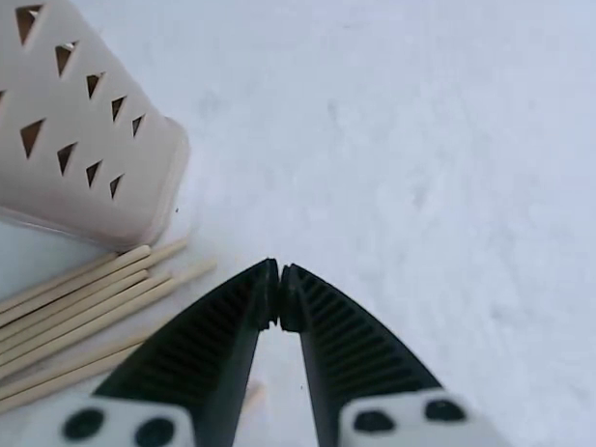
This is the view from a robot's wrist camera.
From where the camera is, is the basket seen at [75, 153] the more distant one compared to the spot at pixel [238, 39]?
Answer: nope
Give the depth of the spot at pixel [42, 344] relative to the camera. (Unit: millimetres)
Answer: 210 millimetres
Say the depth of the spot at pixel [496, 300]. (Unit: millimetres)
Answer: 194 millimetres
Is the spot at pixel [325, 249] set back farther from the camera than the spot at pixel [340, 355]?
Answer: yep
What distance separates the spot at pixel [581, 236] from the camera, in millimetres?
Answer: 197 millimetres
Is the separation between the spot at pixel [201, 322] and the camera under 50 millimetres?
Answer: nope
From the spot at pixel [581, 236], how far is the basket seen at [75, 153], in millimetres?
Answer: 211 millimetres
